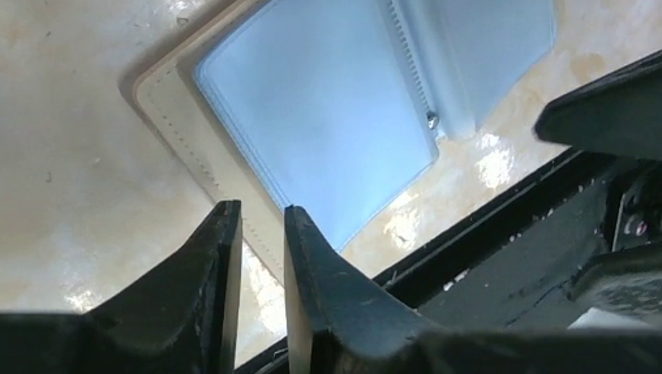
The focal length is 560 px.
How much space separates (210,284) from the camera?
9.0cm

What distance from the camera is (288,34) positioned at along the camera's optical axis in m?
0.150

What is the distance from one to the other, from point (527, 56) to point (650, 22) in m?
0.108

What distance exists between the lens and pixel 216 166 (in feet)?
0.547

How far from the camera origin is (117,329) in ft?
0.223

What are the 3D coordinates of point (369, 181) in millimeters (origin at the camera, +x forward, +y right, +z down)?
(199, 13, -2)

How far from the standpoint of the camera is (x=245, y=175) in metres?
0.175

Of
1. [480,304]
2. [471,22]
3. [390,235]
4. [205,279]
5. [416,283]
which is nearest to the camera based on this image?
[205,279]

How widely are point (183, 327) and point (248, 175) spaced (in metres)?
0.110

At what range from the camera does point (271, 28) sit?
0.146 meters

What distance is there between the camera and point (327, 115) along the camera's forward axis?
0.570 feet

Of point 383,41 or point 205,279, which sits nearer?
point 205,279

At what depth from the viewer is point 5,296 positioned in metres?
0.142

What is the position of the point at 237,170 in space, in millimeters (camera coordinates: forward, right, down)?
(172, -29, -5)

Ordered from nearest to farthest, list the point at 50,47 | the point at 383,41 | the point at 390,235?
the point at 50,47 → the point at 383,41 → the point at 390,235

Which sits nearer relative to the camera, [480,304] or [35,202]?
[35,202]

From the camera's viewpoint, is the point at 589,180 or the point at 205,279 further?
the point at 589,180

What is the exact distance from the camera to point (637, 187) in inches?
13.72

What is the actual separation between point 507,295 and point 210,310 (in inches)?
10.69

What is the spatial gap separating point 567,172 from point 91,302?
25.5cm

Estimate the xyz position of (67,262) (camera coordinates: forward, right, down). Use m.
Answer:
(0.149, -0.073, 0.021)

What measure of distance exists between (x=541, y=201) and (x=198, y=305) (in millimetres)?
264
